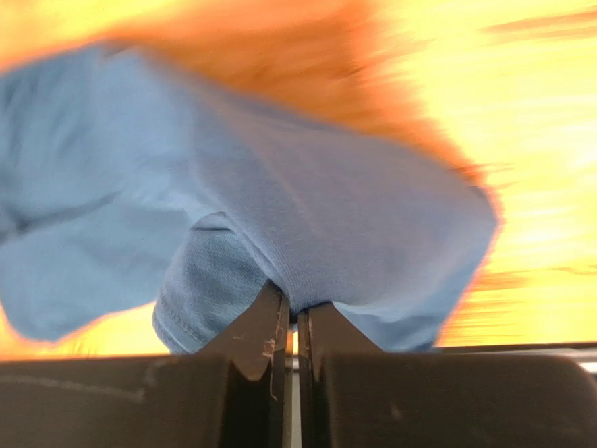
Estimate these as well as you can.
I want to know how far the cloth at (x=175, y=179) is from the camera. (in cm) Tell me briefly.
35.3 cm from the camera.
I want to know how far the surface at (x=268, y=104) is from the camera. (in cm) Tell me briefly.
32.9 cm from the camera.
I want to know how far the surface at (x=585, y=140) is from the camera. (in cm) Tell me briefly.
30.0 cm from the camera.
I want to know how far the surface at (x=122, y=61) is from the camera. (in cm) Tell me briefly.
32.4 cm from the camera.
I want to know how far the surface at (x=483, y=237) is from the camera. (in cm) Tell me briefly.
33.2 cm from the camera.
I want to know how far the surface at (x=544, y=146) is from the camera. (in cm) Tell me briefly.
30.7 cm from the camera.
